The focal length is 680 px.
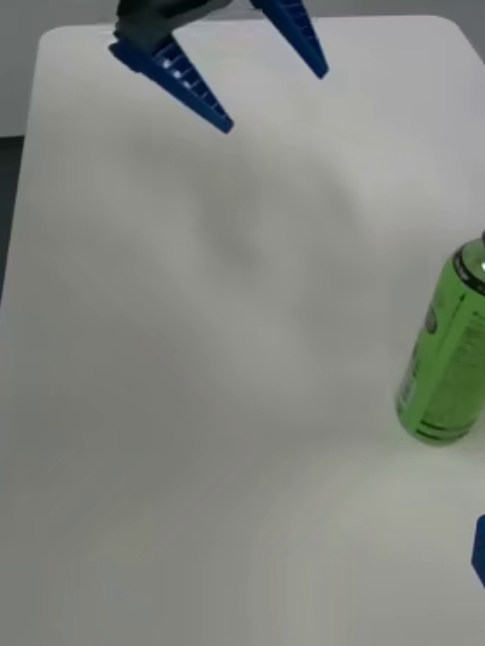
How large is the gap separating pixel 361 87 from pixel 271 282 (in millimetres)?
361

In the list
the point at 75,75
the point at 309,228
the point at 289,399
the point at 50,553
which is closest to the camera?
the point at 50,553

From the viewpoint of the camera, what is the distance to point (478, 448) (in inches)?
19.85

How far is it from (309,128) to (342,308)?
10.44 inches

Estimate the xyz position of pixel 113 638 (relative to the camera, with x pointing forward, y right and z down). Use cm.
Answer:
(38.8, -7.6, 18.4)

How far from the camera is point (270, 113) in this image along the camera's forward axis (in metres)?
0.772

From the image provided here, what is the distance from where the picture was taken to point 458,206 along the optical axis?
2.276ft

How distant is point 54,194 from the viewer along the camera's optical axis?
2.099 feet

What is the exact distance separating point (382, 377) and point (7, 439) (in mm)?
286

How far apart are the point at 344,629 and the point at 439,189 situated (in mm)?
465

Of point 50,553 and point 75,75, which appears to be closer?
point 50,553

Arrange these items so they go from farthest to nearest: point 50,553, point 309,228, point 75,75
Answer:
point 75,75, point 309,228, point 50,553

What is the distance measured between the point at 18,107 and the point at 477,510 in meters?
1.697

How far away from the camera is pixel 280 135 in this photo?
0.743 m

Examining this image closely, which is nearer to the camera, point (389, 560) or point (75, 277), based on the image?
point (389, 560)

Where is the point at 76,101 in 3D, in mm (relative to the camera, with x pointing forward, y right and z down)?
(747, -182, -243)

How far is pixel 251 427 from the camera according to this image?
49.5cm

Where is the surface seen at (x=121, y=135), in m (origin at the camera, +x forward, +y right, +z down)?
(0.711, -0.126, -0.195)

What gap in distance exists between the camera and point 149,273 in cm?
58.4

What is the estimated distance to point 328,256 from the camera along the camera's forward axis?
62.6 cm

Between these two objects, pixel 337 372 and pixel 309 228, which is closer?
pixel 337 372

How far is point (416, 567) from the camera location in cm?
43.9

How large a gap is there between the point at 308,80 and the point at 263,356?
1.419ft
